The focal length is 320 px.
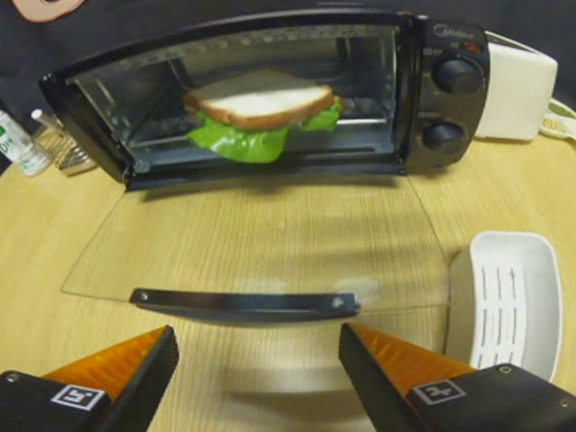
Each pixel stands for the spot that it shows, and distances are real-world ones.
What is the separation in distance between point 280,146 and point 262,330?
171mm

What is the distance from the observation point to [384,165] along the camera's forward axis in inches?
11.20

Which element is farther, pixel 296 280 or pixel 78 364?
pixel 296 280

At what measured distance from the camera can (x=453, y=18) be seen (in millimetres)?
140

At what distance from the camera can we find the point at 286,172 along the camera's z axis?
0.307 metres

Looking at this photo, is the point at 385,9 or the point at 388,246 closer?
the point at 385,9

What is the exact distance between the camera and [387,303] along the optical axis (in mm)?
237

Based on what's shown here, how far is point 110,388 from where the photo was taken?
8.0 centimetres

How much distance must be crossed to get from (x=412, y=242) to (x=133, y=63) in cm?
29.7

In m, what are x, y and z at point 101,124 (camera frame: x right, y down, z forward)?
(-0.190, -0.112, 0.275)

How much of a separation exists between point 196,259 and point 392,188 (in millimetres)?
211

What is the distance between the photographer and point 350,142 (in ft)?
0.998

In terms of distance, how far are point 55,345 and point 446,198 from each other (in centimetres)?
45.0

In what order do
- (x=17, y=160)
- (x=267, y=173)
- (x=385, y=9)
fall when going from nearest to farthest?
(x=385, y=9)
(x=267, y=173)
(x=17, y=160)

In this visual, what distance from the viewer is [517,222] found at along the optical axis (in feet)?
0.829

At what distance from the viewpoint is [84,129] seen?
0.264m

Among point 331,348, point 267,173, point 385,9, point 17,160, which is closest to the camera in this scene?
point 385,9

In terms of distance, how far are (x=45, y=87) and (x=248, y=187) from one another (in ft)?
0.807

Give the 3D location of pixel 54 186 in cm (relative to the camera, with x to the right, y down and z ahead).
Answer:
(-42.1, -6.7, 46.1)

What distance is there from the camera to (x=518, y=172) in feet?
0.959

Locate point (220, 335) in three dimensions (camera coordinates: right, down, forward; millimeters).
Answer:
(-54, 113, 239)

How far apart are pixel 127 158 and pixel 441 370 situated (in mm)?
368

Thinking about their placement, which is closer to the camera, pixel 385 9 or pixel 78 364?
pixel 78 364
